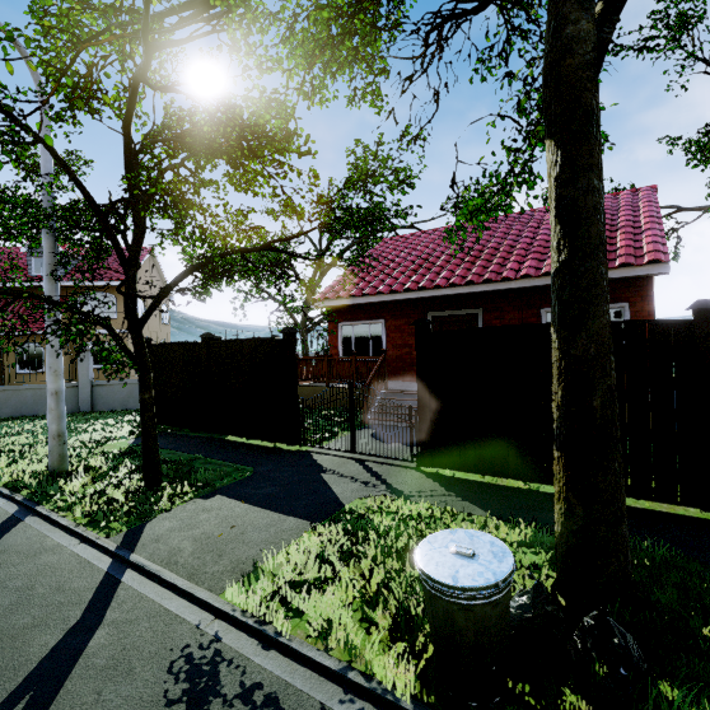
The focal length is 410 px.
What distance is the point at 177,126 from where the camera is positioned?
6.60 meters

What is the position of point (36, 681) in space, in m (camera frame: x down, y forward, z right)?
(2.47, 3.22, -2.42)

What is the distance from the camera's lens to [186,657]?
340cm

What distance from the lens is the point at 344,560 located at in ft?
15.0

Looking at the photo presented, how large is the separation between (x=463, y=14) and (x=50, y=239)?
8.11 metres

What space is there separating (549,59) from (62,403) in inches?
369

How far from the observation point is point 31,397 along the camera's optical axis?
15.5 metres

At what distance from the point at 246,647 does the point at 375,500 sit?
2.62 meters

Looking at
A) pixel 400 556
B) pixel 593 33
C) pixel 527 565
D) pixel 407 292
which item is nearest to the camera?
pixel 593 33

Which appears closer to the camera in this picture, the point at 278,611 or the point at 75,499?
the point at 278,611

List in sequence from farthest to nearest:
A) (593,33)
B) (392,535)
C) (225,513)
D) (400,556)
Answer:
1. (225,513)
2. (392,535)
3. (400,556)
4. (593,33)

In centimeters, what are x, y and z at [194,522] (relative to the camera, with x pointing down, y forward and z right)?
(232, 577, -223)

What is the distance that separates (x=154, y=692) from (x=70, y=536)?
3547 millimetres

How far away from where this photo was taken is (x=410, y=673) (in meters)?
2.92

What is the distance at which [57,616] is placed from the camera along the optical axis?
3.97 metres

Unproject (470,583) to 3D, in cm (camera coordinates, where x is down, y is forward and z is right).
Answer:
(143, 260, 72)

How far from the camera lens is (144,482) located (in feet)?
22.8

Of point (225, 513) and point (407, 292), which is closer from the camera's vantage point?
point (225, 513)

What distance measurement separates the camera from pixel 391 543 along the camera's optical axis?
4614 millimetres

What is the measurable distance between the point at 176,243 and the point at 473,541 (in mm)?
5507

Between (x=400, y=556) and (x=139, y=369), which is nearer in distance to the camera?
(x=400, y=556)

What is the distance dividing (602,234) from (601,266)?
10.9 inches

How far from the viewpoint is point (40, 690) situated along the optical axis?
3.13 metres
